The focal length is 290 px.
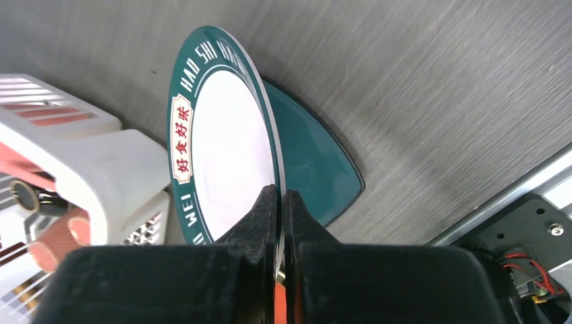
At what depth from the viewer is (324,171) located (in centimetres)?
30.4

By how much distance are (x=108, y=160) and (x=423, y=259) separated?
1.093ft

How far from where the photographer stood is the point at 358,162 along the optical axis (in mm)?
310

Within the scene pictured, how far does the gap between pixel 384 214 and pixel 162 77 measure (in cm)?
30.7

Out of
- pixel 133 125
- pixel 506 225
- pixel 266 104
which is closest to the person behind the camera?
pixel 266 104

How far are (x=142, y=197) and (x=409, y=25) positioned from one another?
0.32 m

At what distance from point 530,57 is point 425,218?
170 millimetres

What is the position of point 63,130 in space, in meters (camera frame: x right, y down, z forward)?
(-0.244, -0.035, 0.315)

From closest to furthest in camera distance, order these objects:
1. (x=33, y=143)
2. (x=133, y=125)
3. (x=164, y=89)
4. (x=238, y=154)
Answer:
1. (x=238, y=154)
2. (x=33, y=143)
3. (x=164, y=89)
4. (x=133, y=125)

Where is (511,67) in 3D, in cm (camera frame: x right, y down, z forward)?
(18.4, -7.9, 23.8)

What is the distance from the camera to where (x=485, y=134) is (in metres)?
0.26

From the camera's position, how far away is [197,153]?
0.27 m

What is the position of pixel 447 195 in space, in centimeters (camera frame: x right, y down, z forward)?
(16.1, 3.3, 29.2)

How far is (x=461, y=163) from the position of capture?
10.89 inches

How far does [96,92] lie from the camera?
1.304 ft

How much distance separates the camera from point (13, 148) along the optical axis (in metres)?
0.26

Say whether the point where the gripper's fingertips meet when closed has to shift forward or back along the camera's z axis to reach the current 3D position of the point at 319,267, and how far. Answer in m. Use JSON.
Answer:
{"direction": "back", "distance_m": 0.116}

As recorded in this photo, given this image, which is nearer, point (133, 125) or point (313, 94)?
point (313, 94)

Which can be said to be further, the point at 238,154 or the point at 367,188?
the point at 367,188

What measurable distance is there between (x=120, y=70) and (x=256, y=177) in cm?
28.8

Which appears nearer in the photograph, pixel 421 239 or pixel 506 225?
pixel 506 225

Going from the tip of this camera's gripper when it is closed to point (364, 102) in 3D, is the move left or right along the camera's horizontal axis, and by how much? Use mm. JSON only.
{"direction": "right", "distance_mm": 78}

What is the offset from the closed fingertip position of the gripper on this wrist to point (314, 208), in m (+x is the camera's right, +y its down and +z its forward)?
(0.033, 0.033, 0.174)

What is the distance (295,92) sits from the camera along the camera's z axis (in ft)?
1.00

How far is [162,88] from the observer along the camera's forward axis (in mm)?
358

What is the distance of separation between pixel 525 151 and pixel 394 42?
151 millimetres

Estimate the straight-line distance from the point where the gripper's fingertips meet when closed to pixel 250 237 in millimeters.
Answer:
65
